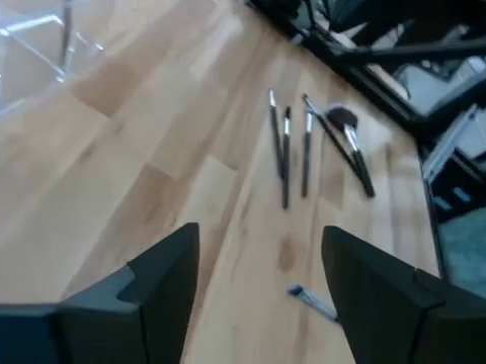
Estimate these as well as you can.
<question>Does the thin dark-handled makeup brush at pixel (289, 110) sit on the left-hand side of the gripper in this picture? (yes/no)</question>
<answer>No</answer>
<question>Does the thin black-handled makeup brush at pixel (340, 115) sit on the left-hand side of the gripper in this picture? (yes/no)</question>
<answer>No</answer>
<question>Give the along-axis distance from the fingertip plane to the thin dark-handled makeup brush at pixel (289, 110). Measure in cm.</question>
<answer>Around 34.5 centimetres</answer>
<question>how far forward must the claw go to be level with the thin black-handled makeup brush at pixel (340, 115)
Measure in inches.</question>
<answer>Around 15.5 inches</answer>
